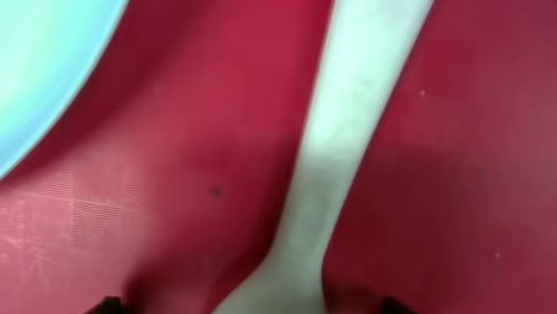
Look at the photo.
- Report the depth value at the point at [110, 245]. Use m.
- The estimated depth of the point at [110, 245] from the camera is 0.092 metres.
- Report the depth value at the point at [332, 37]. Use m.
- The estimated depth of the point at [332, 37] from the camera is 0.082 metres.
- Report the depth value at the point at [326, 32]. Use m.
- The estimated depth of the point at [326, 32] from the camera is 0.086 metres.
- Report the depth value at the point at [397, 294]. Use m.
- The estimated depth of the point at [397, 294] from the camera is 0.097 metres.
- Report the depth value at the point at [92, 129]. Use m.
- The estimated depth of the point at [92, 129] from the camera is 0.088 metres.
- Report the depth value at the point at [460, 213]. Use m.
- The estimated depth of the point at [460, 213] from the camera is 0.094 metres.
